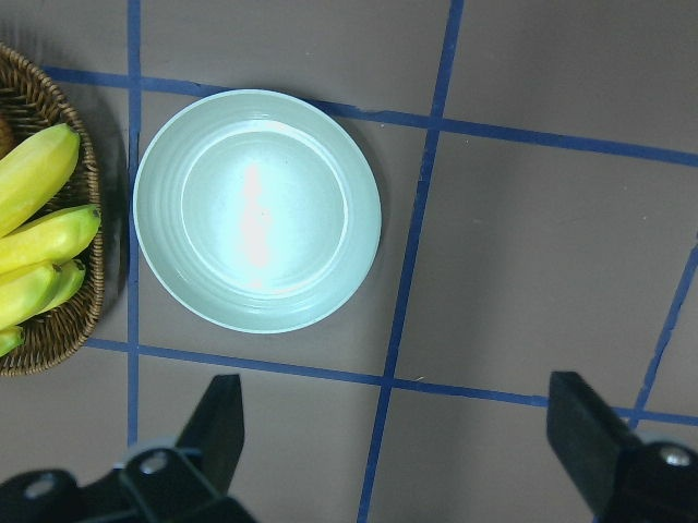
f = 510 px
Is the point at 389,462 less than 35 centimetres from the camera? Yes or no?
No
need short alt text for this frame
A pale plate on a grey surface marked with blue lines, next to a wicker basket of bananas.
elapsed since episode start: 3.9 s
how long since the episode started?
It's been 3.9 s since the episode started.
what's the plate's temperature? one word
Unknown
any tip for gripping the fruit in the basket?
Use a gentle grip and lift slowly so the fruit doesn't get bruised.
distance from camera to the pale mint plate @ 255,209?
Maybe 42.0 centimetres.
